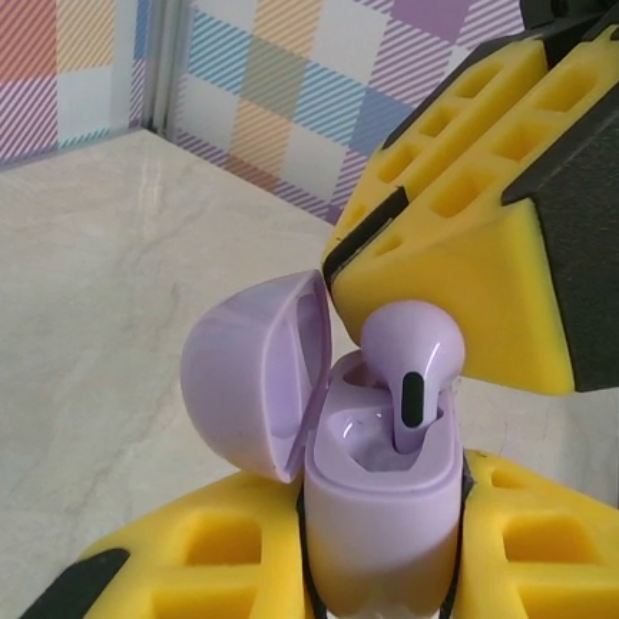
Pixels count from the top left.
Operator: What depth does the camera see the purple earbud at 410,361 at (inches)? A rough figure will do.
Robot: Roughly 3 in from the viewpoint.
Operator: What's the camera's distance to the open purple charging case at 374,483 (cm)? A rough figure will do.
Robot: 6 cm from the camera.
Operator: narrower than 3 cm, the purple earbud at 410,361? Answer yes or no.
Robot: Yes
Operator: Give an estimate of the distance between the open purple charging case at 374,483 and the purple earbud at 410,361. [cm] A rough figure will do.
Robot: The distance is about 2 cm.
